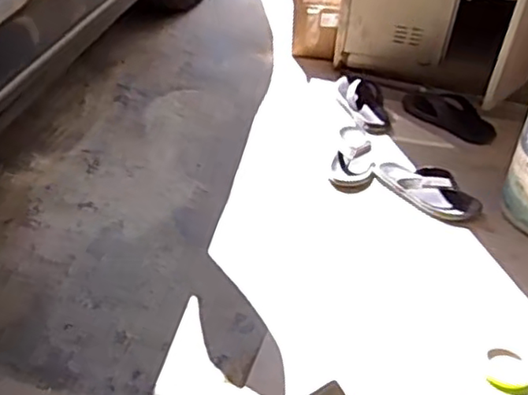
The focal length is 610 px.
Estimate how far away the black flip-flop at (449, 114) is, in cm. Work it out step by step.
Endpoints: (406, 93), (496, 136)
Physical size ≈ 28.1 cm
Size in the image = √((496 - 406)² + (136 - 93)²) = 100 px
Depth = focal length × physical size / size in the image = 610 × 28.1 / 100 = 171.4 cm
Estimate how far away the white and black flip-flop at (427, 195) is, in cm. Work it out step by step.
Endpoints: (387, 161), (473, 219)
Physical size ≈ 25.3 cm
Size in the image = √((473 - 387)² + (219 - 161)²) = 104 px
Depth = focal length × physical size / size in the image = 610 × 25.3 / 104 = 148.4 cm
